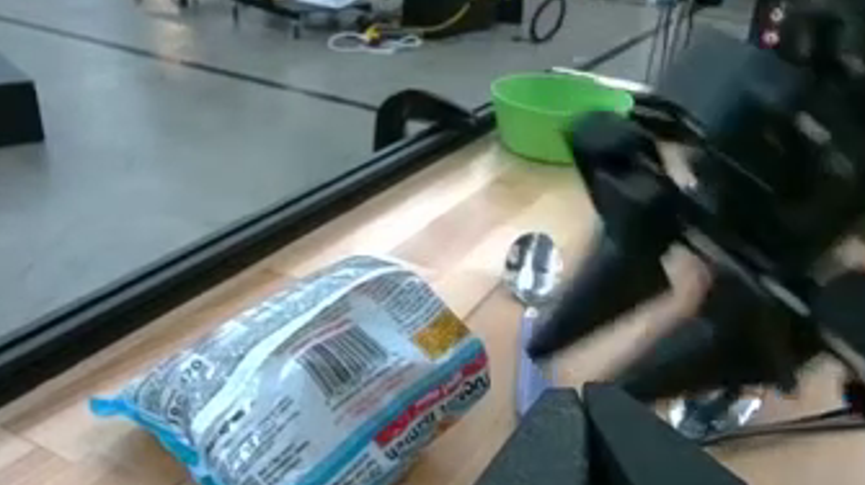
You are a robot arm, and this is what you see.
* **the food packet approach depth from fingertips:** 0.158 m
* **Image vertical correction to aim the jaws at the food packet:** down
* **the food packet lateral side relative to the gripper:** left
